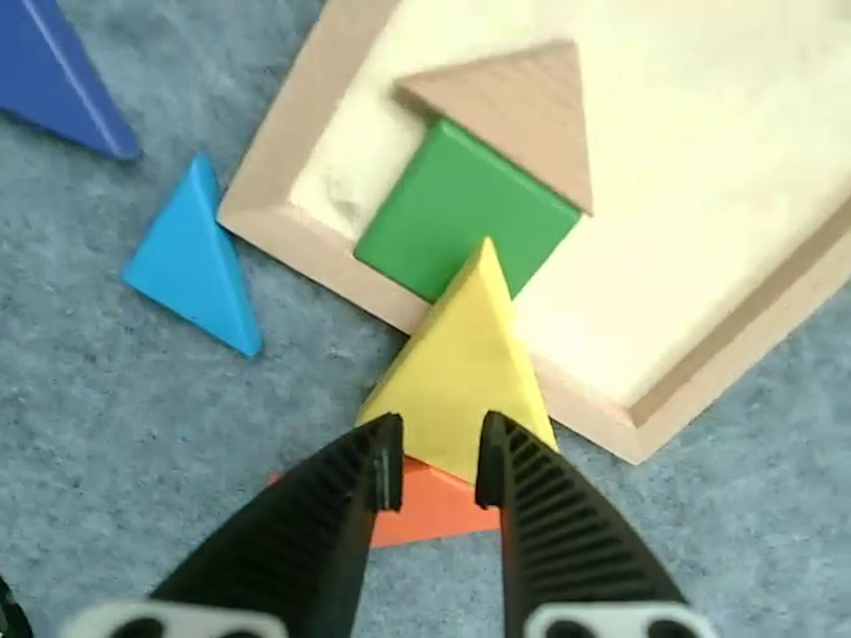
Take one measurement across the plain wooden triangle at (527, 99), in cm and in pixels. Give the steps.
Physical span ~ 2.4 cm
Edges: (494, 149), (567, 40)
Span in pixels = sqrt((567 - 494)**2 + (149 - 40)**2) = 131 px
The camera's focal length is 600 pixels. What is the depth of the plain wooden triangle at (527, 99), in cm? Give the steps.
Depth = focal length * physical span / span in pixels = 600 * 2.4 / 131 = 11.0 cm
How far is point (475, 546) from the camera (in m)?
0.184
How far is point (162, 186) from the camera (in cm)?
13.4
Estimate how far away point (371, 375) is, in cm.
15.5
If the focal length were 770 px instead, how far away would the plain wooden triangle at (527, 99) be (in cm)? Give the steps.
Depth = focal length * physical span / span in pixels = 770 * 2.4 / 131 = 14.1 cm
